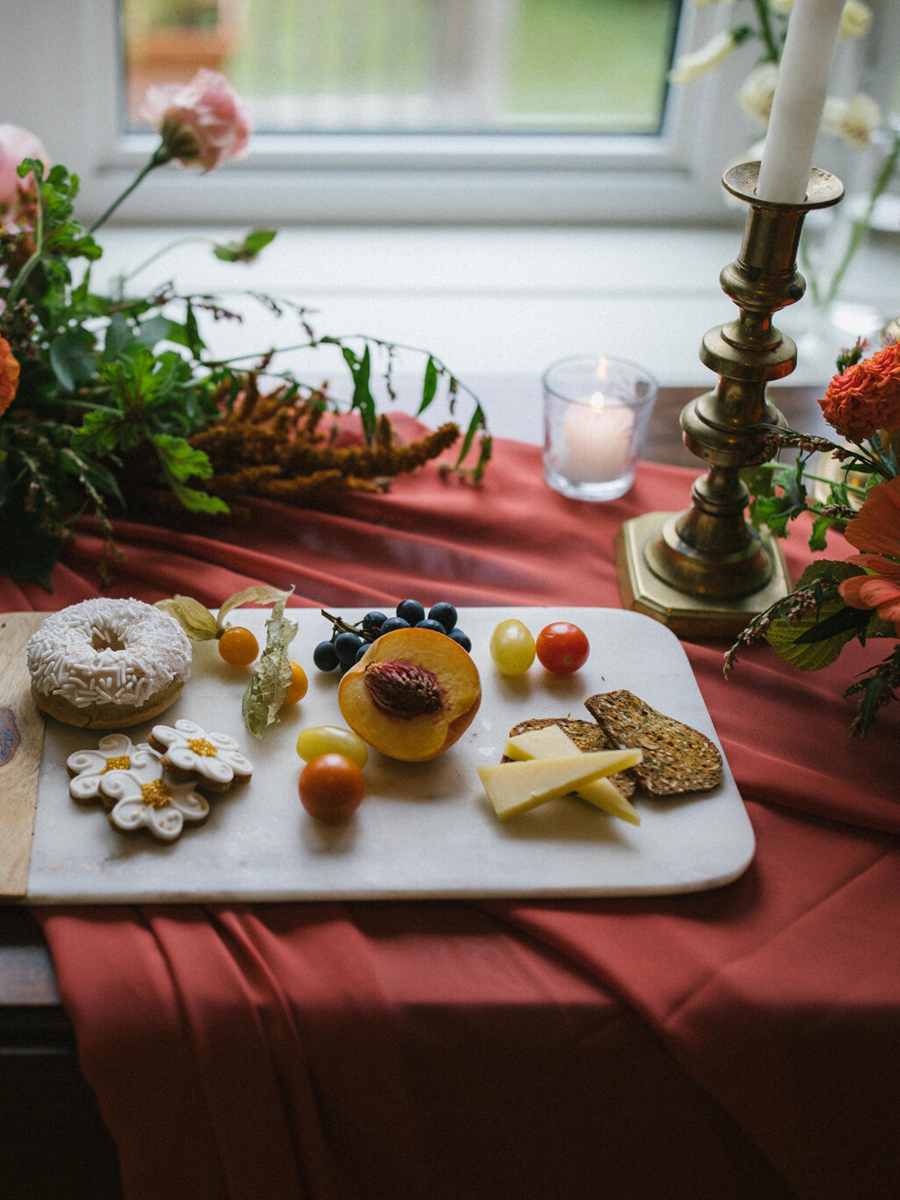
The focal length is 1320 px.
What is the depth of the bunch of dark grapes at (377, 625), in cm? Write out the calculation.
Edge pixels: (312, 655), (468, 636)
Actual size ~ 11.9 cm
Size in pixels = sqrt((468 - 312)**2 + (655 - 636)**2) = 157 px
Depth = focal length * actual size / size in pixels = 1320 * 11.9 / 157 = 100.1 cm
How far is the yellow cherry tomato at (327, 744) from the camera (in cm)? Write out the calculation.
Edge pixels: (296, 741), (368, 751)
Actual size ~ 4.9 cm
Size in pixels = sqrt((368 - 296)**2 + (751 - 741)**2) = 73 px
Depth = focal length * actual size / size in pixels = 1320 * 4.9 / 73 = 88.6 cm
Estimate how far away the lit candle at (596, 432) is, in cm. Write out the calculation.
Edge pixels: (598, 394), (598, 482)
Actual size ~ 8.0 cm
Size in pixels = 482 - 394 = 88 px
Depth = focal length * actual size / size in pixels = 1320 * 8.0 / 88 = 120.0 cm
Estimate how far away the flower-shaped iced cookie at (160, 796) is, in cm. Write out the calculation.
Edge pixels: (127, 767), (175, 839)
Actual size ~ 5.6 cm
Size in pixels = sqrt((175 - 127)**2 + (839 - 767)**2) = 87 px
Depth = focal length * actual size / size in pixels = 1320 * 5.6 / 87 = 85.0 cm
